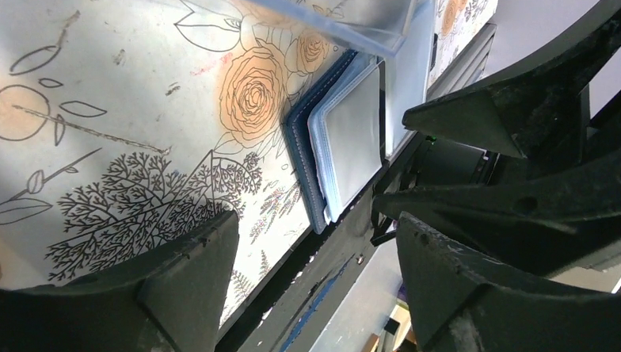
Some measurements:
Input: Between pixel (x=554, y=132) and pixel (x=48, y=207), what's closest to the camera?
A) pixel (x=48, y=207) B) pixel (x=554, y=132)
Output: A) pixel (x=48, y=207)
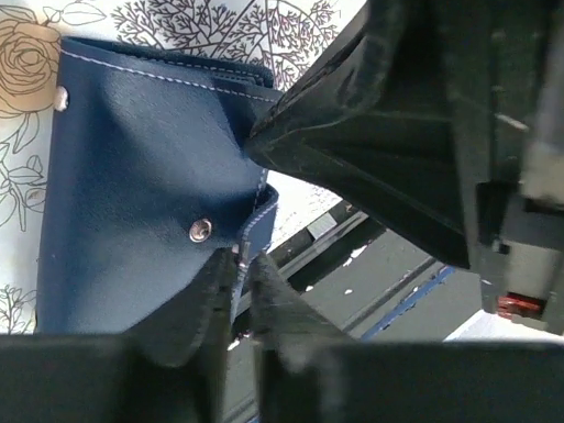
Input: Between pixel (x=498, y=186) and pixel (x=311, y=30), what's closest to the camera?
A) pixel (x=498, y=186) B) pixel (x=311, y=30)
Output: A) pixel (x=498, y=186)
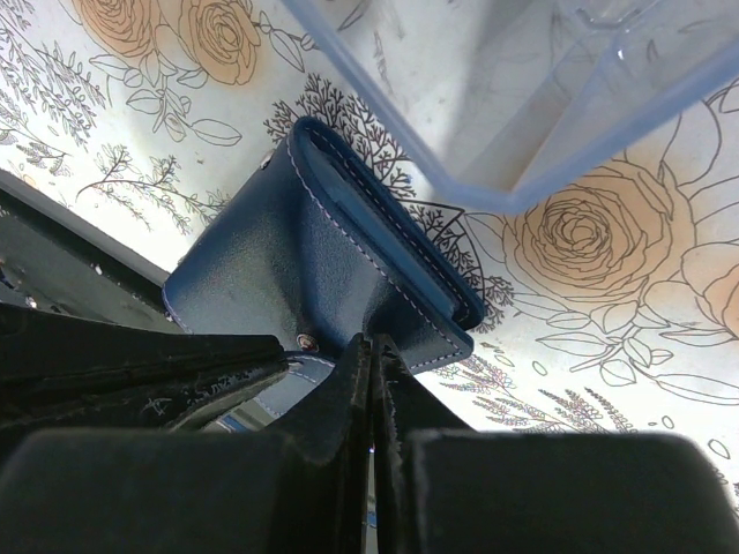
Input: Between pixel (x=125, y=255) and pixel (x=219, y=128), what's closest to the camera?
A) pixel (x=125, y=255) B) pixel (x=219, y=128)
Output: B) pixel (x=219, y=128)
